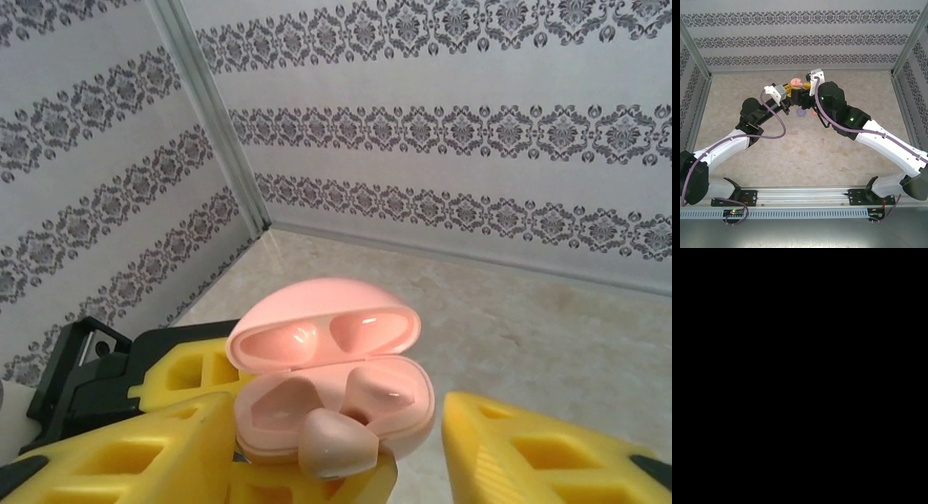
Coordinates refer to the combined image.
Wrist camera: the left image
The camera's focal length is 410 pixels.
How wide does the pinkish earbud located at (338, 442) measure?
about 1.8 centimetres
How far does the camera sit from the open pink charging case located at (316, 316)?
about 9.7 centimetres
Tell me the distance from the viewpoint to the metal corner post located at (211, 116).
about 75.4 centimetres
